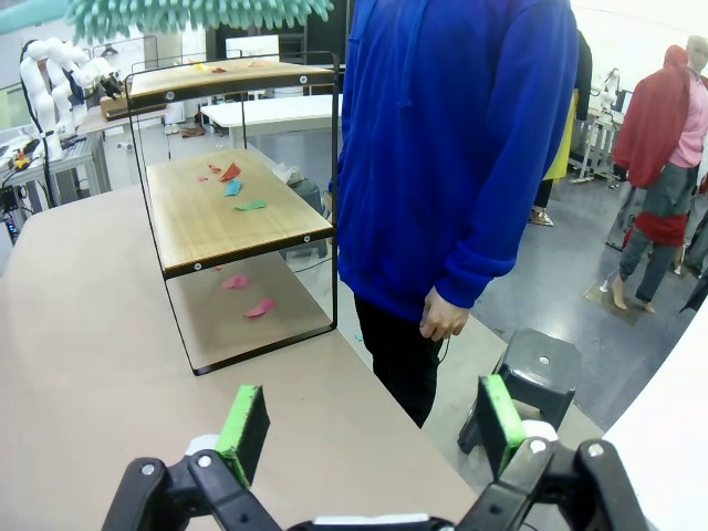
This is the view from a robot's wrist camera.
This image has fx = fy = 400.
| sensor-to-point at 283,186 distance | 58.3 centimetres |
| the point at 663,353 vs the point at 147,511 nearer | the point at 147,511 |
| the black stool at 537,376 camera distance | 106.0 centimetres |
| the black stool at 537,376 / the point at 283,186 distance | 90.6 centimetres |
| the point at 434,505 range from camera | 34.7 centimetres |
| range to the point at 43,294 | 59.1 centimetres |
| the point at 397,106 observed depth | 53.8 centimetres |
